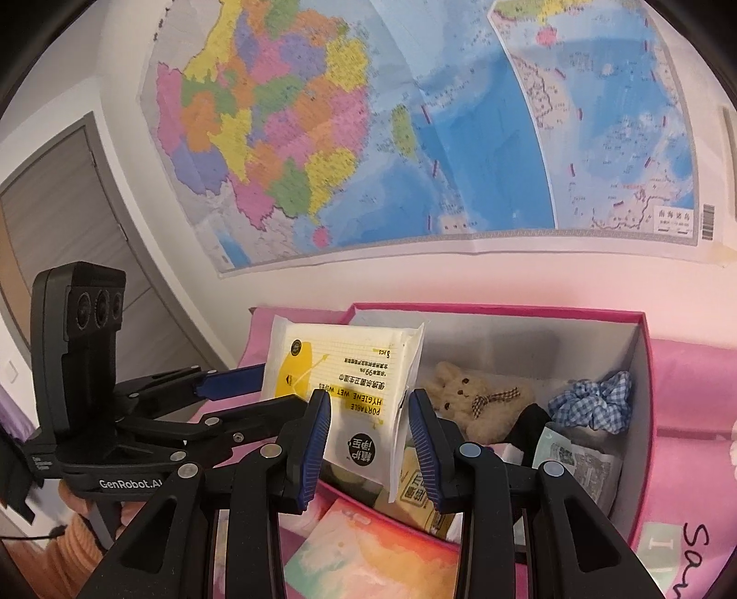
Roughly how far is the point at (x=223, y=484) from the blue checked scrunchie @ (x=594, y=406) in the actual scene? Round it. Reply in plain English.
Straight line: 22 cm.
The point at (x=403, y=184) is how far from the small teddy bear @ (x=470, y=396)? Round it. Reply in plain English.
It's about 20 cm.
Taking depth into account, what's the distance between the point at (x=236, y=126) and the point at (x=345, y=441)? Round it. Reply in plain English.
Estimated: 41 cm.
